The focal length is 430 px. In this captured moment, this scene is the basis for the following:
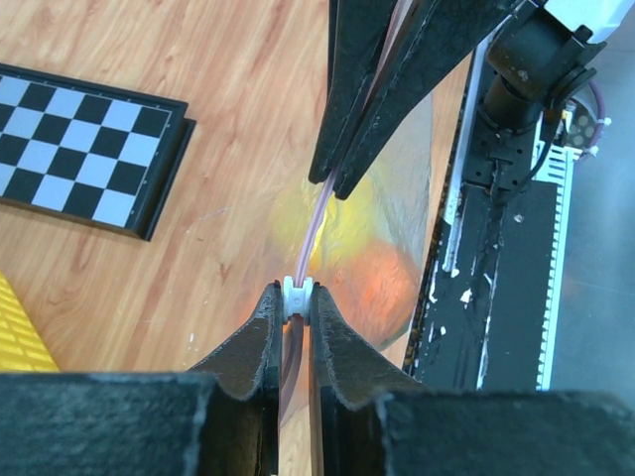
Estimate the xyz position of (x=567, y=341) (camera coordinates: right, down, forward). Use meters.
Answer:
(0.248, 0.103, 0.431)

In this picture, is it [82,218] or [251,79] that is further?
[251,79]

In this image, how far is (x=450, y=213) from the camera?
0.48 meters

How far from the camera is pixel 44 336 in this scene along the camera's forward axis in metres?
0.43

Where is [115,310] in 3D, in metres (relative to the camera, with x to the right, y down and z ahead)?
(-0.212, 0.077, 0.440)

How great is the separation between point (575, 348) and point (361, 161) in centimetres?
40.4

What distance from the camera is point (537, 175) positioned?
48.6cm

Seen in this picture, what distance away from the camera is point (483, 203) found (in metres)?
0.48

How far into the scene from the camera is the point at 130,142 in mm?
461

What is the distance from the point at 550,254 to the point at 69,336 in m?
0.51

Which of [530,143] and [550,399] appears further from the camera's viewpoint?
[530,143]

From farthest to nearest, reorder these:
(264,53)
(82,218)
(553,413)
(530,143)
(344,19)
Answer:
(264,53), (530,143), (82,218), (344,19), (553,413)

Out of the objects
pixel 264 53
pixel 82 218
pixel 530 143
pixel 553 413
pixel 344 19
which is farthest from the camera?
pixel 264 53

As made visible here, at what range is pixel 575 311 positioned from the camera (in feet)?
1.45

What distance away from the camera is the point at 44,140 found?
0.46 meters

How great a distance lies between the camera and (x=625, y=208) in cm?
47.5

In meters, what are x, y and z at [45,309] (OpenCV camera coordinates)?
(-0.289, 0.076, 0.440)

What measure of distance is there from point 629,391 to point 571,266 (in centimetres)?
12.8

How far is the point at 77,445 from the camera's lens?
0.100 feet

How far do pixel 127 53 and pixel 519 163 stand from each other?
0.50 meters

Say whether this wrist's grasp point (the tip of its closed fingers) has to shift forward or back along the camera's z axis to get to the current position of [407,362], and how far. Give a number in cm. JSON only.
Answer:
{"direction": "forward", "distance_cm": 28.0}

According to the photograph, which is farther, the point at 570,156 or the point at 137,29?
the point at 137,29

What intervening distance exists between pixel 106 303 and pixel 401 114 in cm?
41.8

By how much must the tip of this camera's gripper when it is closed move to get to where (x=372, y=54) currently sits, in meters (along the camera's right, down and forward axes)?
(0.021, -0.066, -0.038)

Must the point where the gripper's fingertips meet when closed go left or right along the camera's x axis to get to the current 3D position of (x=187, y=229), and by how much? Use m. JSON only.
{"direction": "left", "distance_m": 0.138}

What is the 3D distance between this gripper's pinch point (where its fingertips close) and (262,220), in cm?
33.0

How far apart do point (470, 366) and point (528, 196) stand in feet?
0.65
